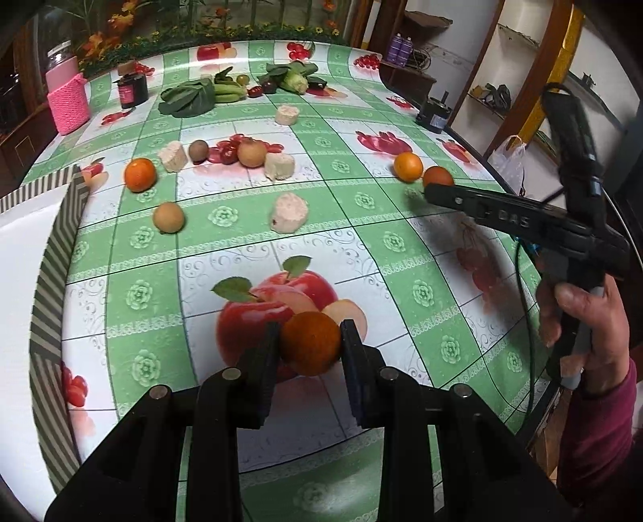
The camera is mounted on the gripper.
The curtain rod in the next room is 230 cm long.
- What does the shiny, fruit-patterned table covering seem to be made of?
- Plastic or vinyl
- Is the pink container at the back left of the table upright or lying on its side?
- Upright
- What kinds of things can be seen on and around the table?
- Orange fruits, green vegetables, pale chunks, brown round items, a pink bottle, a small dark jar, a striped-edged tray, grippers
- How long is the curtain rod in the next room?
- The curtain rod in the next room is 230 cm long.
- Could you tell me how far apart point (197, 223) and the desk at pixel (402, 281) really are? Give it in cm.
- 16.3 cm
